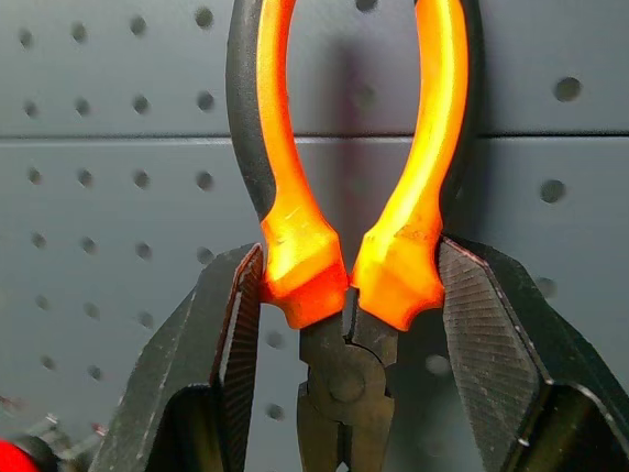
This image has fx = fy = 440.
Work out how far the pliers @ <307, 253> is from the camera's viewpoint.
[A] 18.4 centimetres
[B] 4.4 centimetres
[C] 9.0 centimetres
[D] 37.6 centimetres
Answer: C
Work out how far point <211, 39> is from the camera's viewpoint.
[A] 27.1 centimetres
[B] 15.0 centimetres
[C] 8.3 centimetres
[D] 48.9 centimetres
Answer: B
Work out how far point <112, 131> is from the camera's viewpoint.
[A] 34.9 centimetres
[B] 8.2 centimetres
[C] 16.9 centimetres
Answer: C
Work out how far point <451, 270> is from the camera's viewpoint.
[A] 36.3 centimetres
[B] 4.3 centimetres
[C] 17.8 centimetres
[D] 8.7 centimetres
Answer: D
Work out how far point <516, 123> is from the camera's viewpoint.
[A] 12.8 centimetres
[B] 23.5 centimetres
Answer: A
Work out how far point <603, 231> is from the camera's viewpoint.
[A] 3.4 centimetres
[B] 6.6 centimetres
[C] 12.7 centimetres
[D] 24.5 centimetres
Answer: C
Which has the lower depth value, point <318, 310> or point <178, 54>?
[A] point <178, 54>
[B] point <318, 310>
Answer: B
